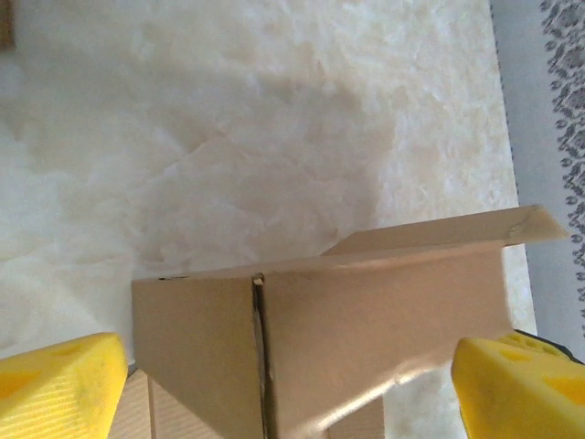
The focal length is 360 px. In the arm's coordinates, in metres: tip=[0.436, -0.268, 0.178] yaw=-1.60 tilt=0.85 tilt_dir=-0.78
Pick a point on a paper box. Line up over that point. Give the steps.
Paper box: pixel (269, 351)
Where the gripper would land: (267, 346)
Offset right in the image ≈ -0.001 m
Offset up in the image ≈ 0.000 m
Image right, in the arm's axes = (cos(yaw), sin(yaw)) = (cos(-1.60), sin(-1.60)) = (-0.029, -1.000)
Image up, in the arm's axes = (-sin(yaw), cos(yaw)) = (1.000, -0.029)
Move = offset right * image right + offset up * image up = -0.001 * (-0.029, -1.000) + 0.000 * (1.000, -0.029) = (0.000, 0.001) m
New position = tip + move = (0.436, -0.268) + (0.000, 0.001) = (0.436, -0.267) m
Distance to move = sqrt(0.000^2 + 0.001^2) = 0.001 m
Already lined up (within 0.02 m)? 0.001 < 0.02, so yes
